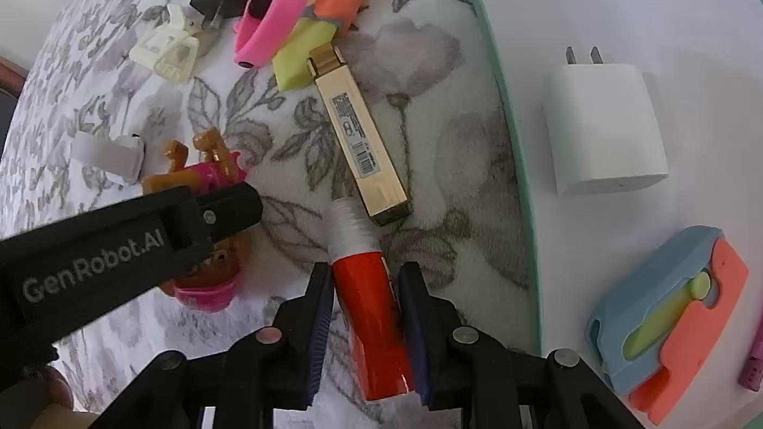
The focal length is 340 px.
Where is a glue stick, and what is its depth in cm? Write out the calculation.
Position in the image: (361, 276)
Endpoints: (340, 303), (392, 291)
Span in pixels = √((392 - 340)² + (303 - 291)²) = 53 px
True span ≈ 1.8 cm
Depth = focal length · true span / span in pixels = 340 · 1.8 / 53 = 11.5 cm
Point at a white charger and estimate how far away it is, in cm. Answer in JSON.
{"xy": [607, 143], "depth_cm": 8.5}
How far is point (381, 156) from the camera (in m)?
0.119
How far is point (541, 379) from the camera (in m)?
0.063
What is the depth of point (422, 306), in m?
0.090
